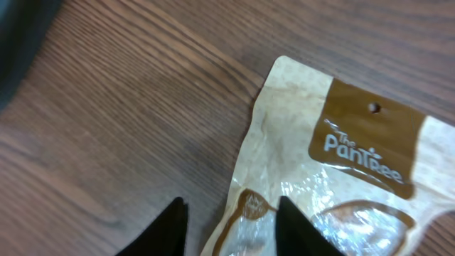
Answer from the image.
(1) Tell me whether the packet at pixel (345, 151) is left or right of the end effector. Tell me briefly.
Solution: Confirmed: right.
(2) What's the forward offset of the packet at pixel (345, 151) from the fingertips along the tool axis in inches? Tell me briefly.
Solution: 2.1 inches more.
